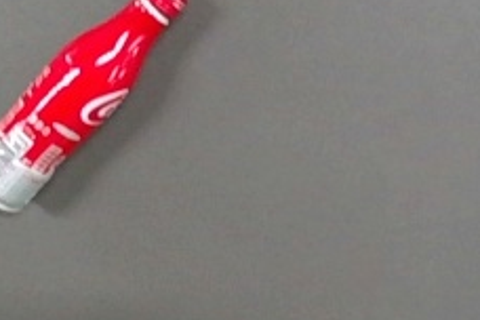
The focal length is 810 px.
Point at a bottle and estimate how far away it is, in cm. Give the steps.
Pixel: (87, 78)
Edge pixels: (48, 64), (106, 119)
Size in pixels = √((106 - 48)² + (119 - 64)²) = 80 px
Physical size ≈ 5.2 cm
Distance from the camera = focal length · physical size / size in pixels = 810 · 5.2 / 80 = 52.6 cm
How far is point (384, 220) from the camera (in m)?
0.573
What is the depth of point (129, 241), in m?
0.583
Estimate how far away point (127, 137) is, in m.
0.576
